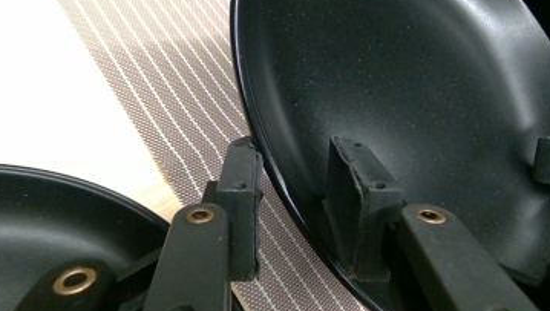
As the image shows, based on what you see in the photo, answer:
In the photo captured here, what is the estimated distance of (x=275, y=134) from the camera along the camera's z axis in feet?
0.349

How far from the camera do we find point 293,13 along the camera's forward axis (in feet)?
0.474

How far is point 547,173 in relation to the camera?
171 mm

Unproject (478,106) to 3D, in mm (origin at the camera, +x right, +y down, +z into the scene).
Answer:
(114, -28, 188)

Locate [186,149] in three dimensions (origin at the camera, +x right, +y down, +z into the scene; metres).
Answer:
(-0.057, -0.004, 0.211)

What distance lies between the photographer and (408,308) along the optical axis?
0.221ft

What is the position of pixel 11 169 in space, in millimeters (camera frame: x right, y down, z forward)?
(-102, 5, 125)

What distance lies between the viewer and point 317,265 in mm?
213

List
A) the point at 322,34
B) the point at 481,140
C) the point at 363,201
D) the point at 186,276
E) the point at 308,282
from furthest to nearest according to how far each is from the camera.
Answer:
the point at 308,282 → the point at 481,140 → the point at 322,34 → the point at 363,201 → the point at 186,276

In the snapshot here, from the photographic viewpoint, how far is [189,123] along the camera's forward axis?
223 millimetres

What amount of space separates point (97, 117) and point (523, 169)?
24.2 centimetres

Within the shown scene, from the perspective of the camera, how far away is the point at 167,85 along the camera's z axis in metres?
0.232

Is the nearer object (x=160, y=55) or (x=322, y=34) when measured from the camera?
(x=322, y=34)

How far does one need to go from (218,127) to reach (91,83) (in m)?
0.085

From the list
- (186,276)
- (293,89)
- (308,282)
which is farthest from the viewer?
(308,282)

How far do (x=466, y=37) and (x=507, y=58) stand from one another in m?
0.028

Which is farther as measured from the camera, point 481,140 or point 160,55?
point 160,55

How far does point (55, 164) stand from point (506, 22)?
26.9cm

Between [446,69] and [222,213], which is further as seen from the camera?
[446,69]

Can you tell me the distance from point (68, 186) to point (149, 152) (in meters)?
0.068

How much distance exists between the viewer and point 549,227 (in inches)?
6.56

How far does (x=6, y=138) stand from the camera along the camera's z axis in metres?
0.165

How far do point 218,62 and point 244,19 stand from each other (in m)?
0.163
